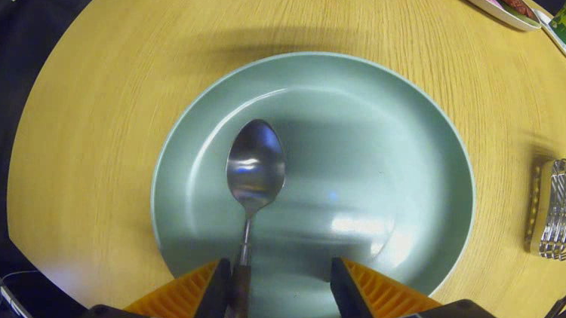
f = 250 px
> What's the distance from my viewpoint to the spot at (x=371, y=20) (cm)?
It's about 18.7cm away.
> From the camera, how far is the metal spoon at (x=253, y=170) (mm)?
Roughly 156mm.
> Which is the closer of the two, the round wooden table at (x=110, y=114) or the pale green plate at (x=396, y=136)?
That would be the pale green plate.
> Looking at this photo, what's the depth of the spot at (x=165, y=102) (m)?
Depth: 0.194m.
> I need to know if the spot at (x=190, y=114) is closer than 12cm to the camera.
Nope
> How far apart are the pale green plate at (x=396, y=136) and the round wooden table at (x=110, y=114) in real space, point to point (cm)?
approx 25.9cm
